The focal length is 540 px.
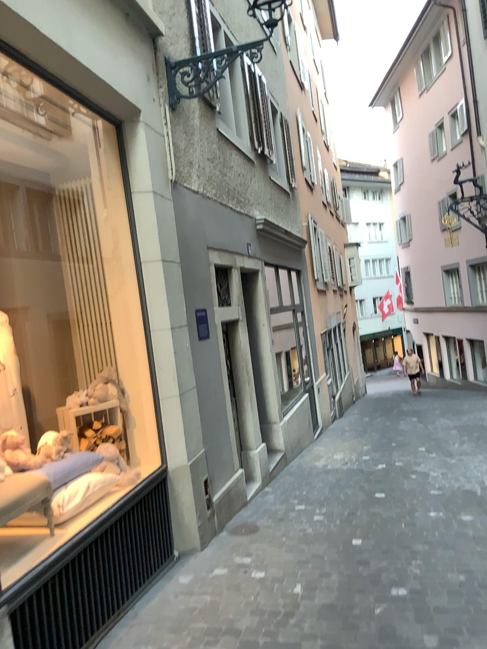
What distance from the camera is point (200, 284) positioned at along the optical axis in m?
4.82

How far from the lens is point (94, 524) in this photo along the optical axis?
304 cm

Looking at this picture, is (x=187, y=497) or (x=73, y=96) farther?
(x=187, y=497)

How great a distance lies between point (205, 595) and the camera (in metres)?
3.34

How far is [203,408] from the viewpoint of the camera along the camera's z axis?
191 inches

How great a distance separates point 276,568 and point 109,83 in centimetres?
348

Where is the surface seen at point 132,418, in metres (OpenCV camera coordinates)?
(-0.87, 0.74, 4.17)

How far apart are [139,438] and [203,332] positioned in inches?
45.5

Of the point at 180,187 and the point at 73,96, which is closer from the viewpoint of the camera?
the point at 73,96

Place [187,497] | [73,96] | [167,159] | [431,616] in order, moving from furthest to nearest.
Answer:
[167,159], [187,497], [73,96], [431,616]

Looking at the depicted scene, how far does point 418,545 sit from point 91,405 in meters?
2.58

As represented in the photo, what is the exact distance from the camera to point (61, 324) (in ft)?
15.3

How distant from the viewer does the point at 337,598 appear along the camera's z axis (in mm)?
3166

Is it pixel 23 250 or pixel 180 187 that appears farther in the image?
pixel 180 187

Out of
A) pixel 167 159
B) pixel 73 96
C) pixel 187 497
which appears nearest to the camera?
pixel 73 96

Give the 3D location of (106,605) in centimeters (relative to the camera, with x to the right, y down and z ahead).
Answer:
(-81, 166, 315)

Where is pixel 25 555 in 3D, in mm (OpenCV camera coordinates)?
(-1016, 1079, 2498)

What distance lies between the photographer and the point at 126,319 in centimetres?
415

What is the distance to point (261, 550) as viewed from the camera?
402 centimetres

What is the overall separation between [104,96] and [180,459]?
8.80ft

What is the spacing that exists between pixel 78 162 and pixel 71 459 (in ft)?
8.07

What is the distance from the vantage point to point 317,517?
463 cm

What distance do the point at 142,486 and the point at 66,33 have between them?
2.89 meters
